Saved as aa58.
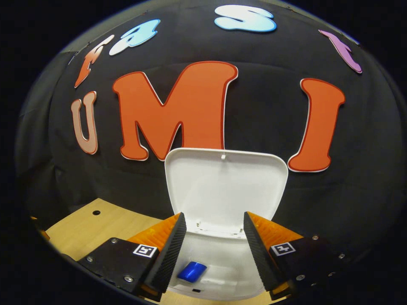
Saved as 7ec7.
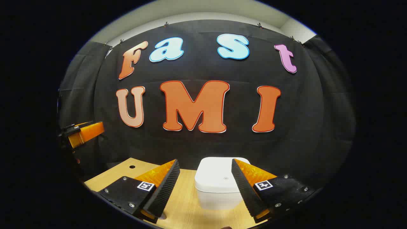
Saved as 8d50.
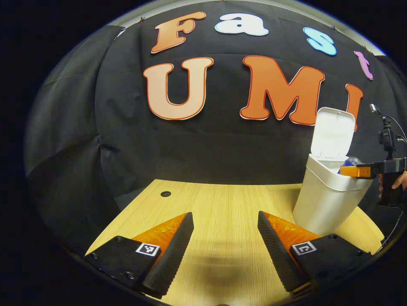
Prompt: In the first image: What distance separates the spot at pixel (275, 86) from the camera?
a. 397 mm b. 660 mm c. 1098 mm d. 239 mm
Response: d

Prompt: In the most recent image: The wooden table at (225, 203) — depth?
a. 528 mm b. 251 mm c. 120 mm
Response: a

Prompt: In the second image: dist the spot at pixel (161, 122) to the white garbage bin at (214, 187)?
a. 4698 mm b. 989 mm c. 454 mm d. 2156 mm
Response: c

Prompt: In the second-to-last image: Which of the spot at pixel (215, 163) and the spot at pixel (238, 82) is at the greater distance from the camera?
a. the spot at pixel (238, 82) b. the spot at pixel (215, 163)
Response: a

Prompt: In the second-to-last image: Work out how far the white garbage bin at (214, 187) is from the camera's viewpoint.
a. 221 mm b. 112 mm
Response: a

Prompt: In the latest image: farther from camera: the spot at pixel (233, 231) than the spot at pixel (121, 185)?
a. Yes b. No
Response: b

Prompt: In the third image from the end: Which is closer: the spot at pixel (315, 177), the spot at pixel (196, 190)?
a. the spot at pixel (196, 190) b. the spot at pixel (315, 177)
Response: a

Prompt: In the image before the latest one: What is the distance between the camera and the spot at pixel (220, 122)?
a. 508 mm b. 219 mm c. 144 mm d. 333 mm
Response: a

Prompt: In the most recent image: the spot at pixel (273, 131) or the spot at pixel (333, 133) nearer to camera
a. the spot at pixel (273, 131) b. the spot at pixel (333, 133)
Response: b

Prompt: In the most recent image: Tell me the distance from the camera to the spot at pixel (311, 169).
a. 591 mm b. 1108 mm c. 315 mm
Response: c

